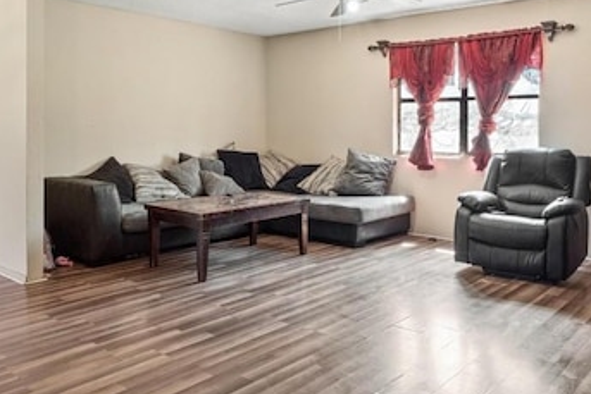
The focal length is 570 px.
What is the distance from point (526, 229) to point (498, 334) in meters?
1.22

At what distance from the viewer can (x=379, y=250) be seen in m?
5.54

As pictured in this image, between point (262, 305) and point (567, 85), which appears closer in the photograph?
point (262, 305)

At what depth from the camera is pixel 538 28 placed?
5.12 m

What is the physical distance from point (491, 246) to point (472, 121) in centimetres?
178

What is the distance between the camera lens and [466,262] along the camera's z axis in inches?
184

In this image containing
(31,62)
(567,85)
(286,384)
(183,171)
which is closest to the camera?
(286,384)

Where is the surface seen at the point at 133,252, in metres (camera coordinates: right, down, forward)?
(-1.43, 0.47, 5.20)

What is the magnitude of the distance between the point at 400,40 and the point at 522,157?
2.01m

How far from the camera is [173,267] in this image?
4.91 m

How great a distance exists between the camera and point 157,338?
332 cm

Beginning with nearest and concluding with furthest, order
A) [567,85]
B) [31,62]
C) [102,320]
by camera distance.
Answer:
[102,320] < [31,62] < [567,85]

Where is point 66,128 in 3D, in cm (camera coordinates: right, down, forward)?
(-224, -69, 563)

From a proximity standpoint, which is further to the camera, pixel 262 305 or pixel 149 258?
pixel 149 258

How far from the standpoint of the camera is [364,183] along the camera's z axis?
6123 mm

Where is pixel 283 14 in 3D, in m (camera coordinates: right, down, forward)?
(-0.13, -1.99, 6.06)

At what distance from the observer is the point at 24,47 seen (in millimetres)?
4269

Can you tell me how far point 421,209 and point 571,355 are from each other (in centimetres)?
326

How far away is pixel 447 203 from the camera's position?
5978 millimetres

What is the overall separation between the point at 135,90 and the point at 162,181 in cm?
111

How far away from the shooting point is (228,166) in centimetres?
676

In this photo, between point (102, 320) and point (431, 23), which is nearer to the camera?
point (102, 320)

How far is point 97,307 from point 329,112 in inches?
153
